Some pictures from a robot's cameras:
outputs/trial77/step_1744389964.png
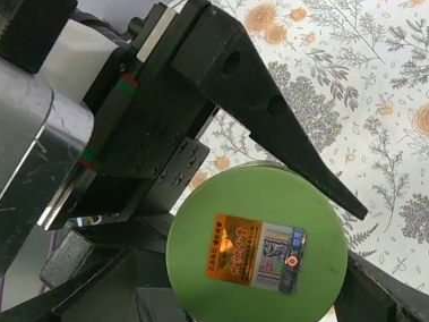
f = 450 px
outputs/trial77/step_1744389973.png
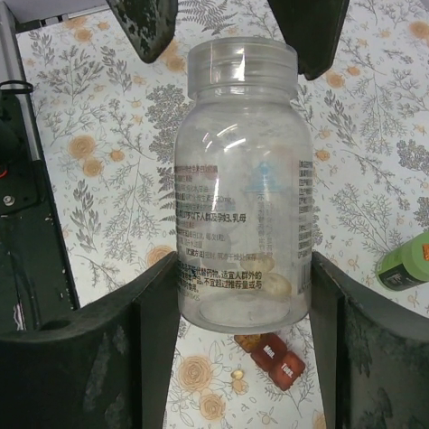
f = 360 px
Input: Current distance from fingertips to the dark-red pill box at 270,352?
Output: I estimate 29.7 centimetres.
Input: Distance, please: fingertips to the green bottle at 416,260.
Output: Around 28.5 centimetres to the green bottle at 416,260.
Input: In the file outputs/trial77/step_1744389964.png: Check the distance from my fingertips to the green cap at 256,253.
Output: About 3.1 centimetres straight-line.
